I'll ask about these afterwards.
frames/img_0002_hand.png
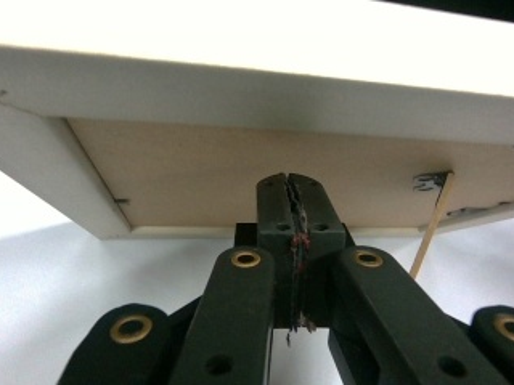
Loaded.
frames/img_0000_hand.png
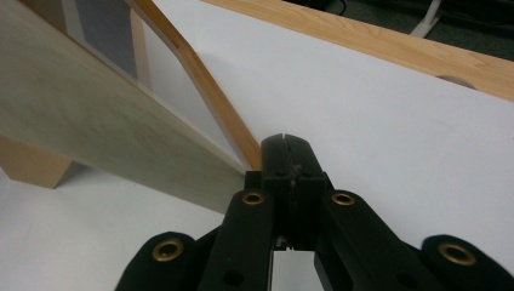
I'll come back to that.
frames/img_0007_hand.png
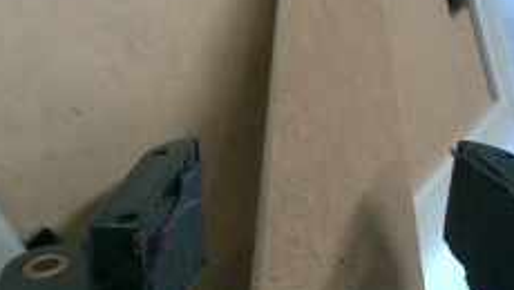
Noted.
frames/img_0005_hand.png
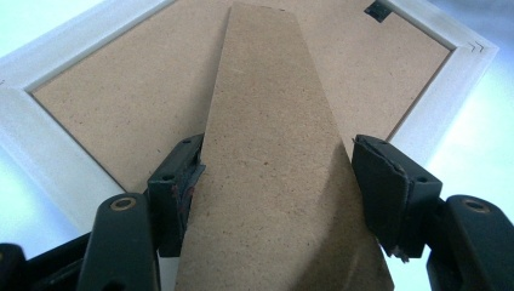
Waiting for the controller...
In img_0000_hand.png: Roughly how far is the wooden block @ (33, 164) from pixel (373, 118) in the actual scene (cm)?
about 28.8 centimeters
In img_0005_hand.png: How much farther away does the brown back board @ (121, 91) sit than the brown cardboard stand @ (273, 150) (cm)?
about 6.1 centimeters
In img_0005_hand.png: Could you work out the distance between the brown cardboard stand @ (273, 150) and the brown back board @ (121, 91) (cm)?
about 10.9 centimeters
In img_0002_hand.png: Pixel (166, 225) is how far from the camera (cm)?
about 22.8 centimeters
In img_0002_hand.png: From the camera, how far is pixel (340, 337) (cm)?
about 7.7 centimeters
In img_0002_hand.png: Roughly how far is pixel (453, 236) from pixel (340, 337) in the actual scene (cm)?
about 26.1 centimeters
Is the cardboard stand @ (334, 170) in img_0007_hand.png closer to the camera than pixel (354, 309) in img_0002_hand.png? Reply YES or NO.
NO
